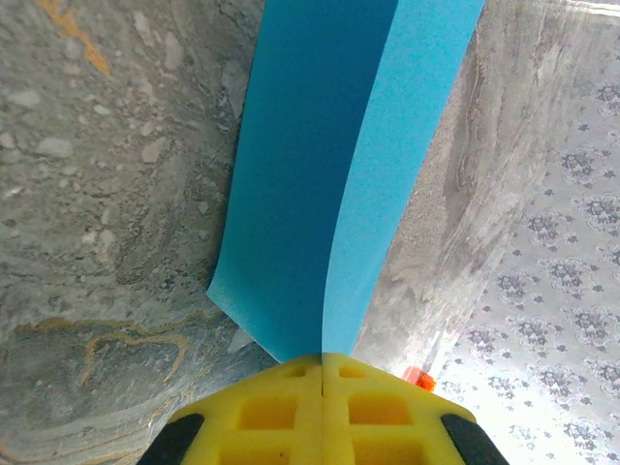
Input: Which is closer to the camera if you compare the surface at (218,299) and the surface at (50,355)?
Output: The surface at (50,355) is the nearer one.
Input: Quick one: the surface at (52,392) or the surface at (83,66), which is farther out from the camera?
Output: It would be the surface at (52,392).
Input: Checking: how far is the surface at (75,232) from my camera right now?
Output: Somewhere near 0.064 meters.
